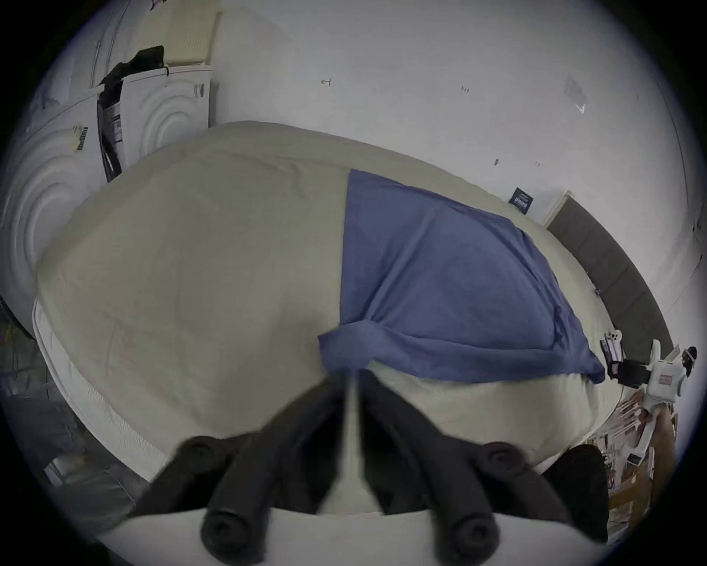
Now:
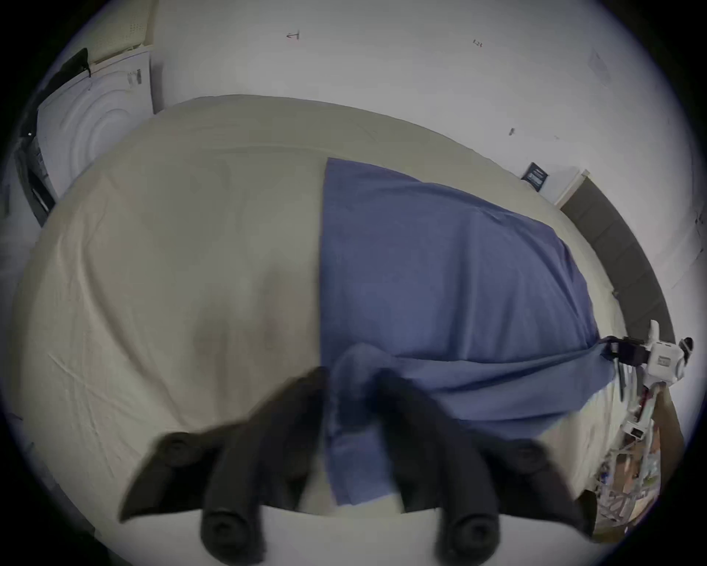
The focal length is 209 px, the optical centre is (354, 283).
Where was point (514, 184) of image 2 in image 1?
[496, 202]
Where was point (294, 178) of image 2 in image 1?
[334, 176]
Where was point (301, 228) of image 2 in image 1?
[340, 194]
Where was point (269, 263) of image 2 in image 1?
[325, 202]
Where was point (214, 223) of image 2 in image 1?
[295, 185]
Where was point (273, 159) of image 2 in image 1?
[321, 166]
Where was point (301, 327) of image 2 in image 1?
[340, 222]
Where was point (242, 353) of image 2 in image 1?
[312, 225]
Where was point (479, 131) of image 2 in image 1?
[469, 163]
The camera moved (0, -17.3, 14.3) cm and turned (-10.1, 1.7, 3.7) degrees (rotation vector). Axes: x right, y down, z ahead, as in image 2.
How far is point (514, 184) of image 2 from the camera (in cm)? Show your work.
Match in image 1: (496, 202)
Lens distortion: too large to triangulate
Depth ≈ 57.2 cm
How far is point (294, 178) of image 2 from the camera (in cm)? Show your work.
Match in image 1: (334, 176)
Lens distortion: too large to triangulate
Depth ≈ 22.3 cm
